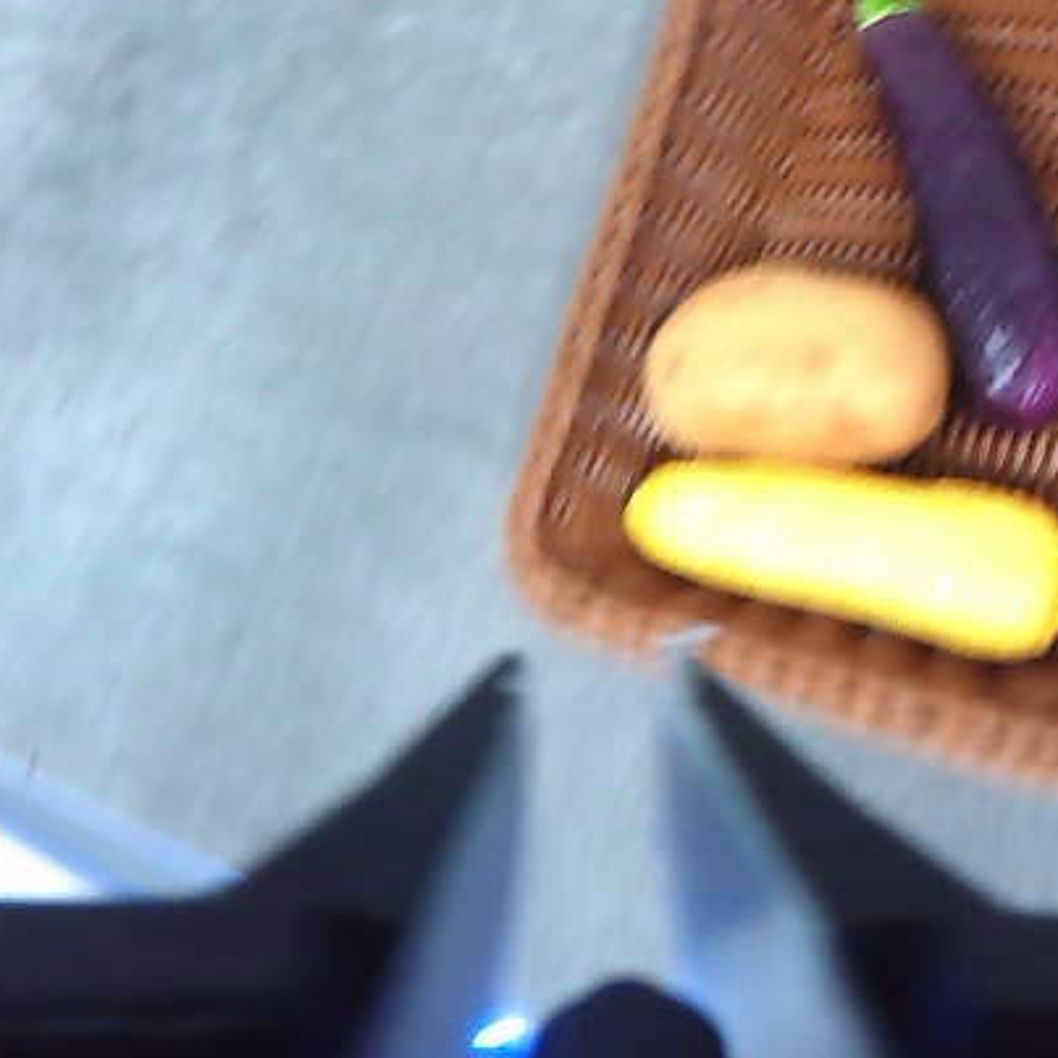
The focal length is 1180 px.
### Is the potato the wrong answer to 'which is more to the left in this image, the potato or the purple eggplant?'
no

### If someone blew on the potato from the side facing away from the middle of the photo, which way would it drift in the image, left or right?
left

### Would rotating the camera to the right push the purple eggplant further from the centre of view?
no

